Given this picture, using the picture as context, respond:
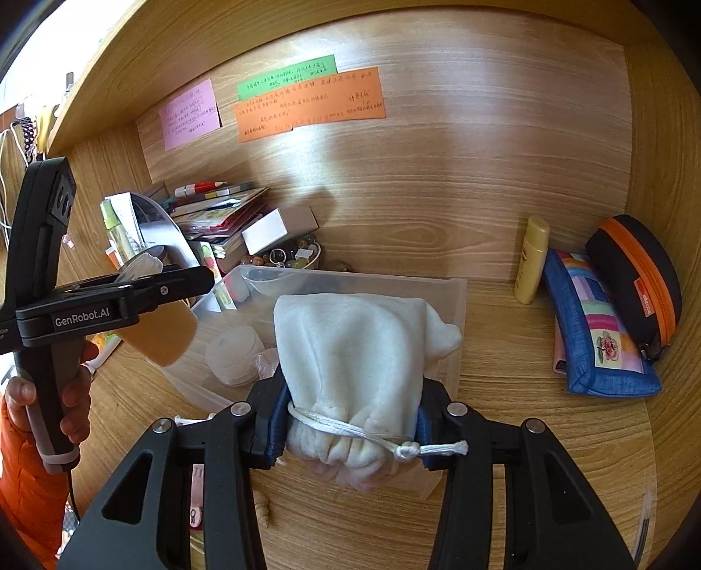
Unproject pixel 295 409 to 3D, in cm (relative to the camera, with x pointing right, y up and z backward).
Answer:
(-1.7, -3.9, -8.2)

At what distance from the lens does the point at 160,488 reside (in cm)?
4.0

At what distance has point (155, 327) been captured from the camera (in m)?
0.145

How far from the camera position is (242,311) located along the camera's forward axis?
32.5cm

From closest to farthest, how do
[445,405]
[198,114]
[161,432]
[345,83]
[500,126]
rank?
[161,432]
[445,405]
[500,126]
[345,83]
[198,114]

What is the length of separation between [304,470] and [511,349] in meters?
0.226

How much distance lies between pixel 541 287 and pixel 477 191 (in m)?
0.157

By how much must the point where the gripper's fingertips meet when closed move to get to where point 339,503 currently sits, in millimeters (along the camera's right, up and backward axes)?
(-5, -117, -23)

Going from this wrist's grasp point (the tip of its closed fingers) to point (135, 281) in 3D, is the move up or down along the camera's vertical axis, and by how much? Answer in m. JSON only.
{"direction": "up", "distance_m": 0.042}

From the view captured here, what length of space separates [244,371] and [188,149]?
0.374 meters

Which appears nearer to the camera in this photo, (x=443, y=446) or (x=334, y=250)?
(x=443, y=446)

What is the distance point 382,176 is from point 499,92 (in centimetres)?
17.7

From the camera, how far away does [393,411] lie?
0.250ft

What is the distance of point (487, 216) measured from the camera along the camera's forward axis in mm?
285

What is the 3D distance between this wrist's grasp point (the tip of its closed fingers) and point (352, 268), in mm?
270

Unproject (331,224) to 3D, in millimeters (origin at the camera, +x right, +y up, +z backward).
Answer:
(-19, 92, -364)

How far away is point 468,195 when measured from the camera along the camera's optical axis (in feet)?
0.918

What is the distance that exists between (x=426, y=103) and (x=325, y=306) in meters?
0.263

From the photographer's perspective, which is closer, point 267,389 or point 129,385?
point 267,389

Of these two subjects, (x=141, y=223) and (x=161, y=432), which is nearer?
(x=161, y=432)

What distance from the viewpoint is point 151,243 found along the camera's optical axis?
0.333 m

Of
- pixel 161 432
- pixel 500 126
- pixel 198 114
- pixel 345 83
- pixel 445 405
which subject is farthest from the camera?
pixel 198 114

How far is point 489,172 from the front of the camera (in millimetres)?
254

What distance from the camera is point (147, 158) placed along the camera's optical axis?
1.261ft

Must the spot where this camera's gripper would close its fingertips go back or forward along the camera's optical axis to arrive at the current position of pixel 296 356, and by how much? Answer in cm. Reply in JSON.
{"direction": "back", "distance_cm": 3.8}

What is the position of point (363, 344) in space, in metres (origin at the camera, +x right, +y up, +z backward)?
(0.006, -0.018, -0.091)

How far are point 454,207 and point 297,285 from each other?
205 mm
